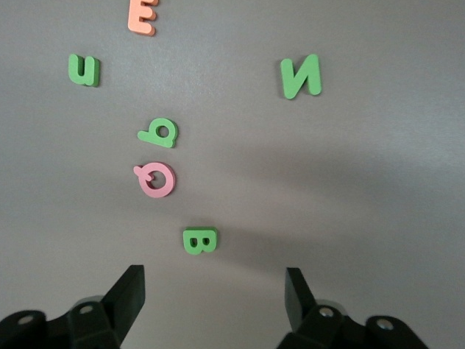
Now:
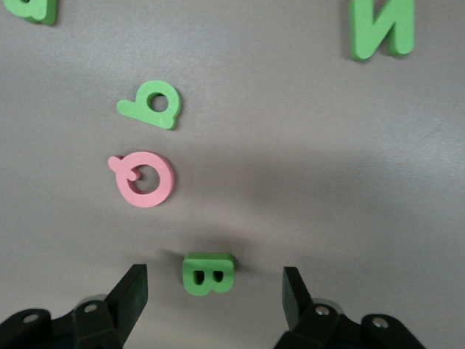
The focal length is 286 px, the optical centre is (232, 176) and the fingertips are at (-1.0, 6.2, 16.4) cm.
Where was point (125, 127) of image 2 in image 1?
[143, 147]
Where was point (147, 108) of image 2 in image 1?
[156, 135]
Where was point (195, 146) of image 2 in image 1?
[188, 158]
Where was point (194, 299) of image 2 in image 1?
[191, 257]
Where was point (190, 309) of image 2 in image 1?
[190, 264]
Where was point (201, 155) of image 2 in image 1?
[192, 163]
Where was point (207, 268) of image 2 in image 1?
[199, 236]
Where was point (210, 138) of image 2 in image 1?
[196, 152]
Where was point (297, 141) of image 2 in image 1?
[253, 152]
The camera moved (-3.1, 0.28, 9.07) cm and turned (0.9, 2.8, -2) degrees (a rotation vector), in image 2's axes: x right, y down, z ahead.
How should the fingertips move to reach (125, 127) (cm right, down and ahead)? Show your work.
Match in image 1: (143, 147)
Lens distortion: small
With the camera's turn undone = (143, 147) rotated by (-0.9, -2.8, 2) degrees = (129, 148)
Parallax in y = 148 - 127 = 21 px
Pixels from centre = 148 - 176 = -28 px
Depth = (focal length × move down - pixels from centre × move ahead) / parallax = (286 × 0.28 - (-28) × 9.07) / 21 = (80.08 - (-253.96)) / 21 = 334.04 / 21 = 15.9 cm
Right of the camera = (x - centre x) × depth / focal length = (125 - 232) × 15.9 / 286 = -5.9 cm
Down from the camera = (y - centre y) × depth / focal length = (127 - 176) × 15.9 / 286 = -2.7 cm
From the fingertips = (right, down, depth) - fingertips = (-5.9, -2.7, 15.9) - (-1.0, 6.2, 16.4) = (-4.9, -8.9, -0.5) cm
Would closing now pinch that exact spot? no
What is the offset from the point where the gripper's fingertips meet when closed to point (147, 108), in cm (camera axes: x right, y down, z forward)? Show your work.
Match in image 1: (156, 135)
Lens distortion: small
With the camera's turn undone = (156, 135) rotated by (-0.9, -2.8, 2) degrees = (142, 136)
Parallax in y = 136 - 108 = 28 px
Pixels from centre = 136 - 176 = -40 px
Depth = (focal length × move down - pixels from centre × move ahead) / parallax = (286 × 0.28 - (-40) × 9.07) / 28 = (80.08 - (-362.8)) / 28 = 442.88 / 28 = 15.8 cm
Right of the camera = (x - centre x) × depth / focal length = (147 - 232) × 15.8 / 286 = -4.7 cm
Down from the camera = (y - centre y) × depth / focal length = (108 - 176) × 15.8 / 286 = -3.8 cm
From the fingertips = (right, down, depth) - fingertips = (-4.7, -3.8, 15.8) - (-1.0, 6.2, 16.4) = (-3.7, -10.0, -0.6) cm
Would closing now pinch that exact spot? no
